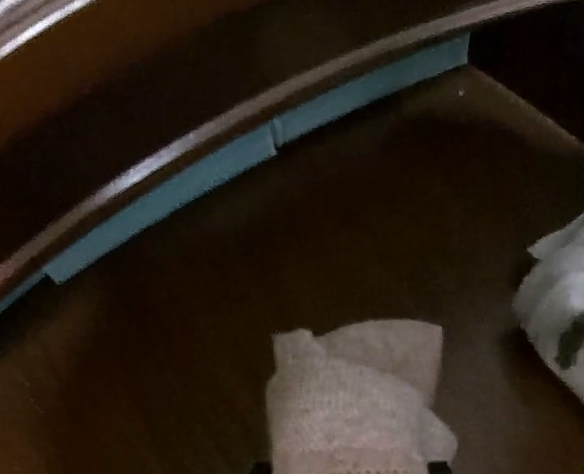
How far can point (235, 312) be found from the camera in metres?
0.205

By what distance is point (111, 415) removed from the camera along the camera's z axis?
0.615 feet

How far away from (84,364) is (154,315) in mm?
39

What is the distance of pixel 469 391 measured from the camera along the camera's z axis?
0.168m

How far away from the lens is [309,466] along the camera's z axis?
8.6 centimetres

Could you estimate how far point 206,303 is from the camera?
211 millimetres

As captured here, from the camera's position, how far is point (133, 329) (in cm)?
21.0

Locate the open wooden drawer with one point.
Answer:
(202, 317)

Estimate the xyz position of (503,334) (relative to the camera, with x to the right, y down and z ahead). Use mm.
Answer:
(83, 36, 179)

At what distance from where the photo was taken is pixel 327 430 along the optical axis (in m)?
0.090

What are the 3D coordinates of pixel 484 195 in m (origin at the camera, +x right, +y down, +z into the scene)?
(0.089, -0.022, 0.221)

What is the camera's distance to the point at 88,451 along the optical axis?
179mm
